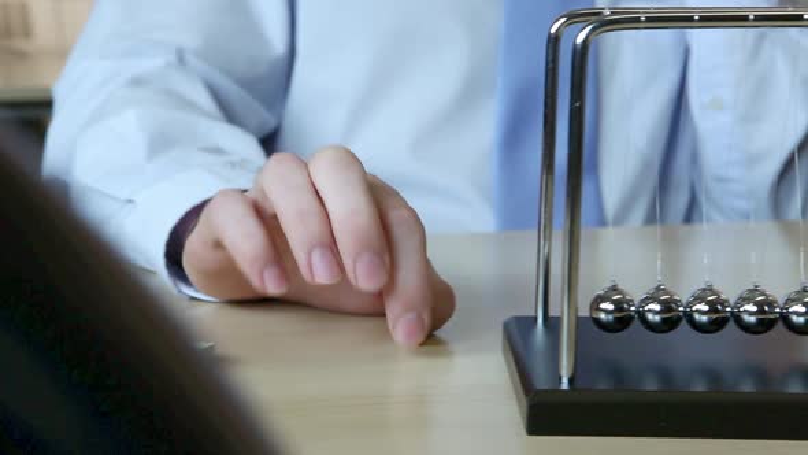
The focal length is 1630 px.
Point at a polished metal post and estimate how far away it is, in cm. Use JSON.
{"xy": [549, 159], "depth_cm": 66.0}
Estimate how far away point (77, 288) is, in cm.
32.4
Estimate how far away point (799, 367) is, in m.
0.632
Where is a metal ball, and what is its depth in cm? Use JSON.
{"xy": [612, 310], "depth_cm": 64.4}
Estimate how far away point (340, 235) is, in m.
0.678
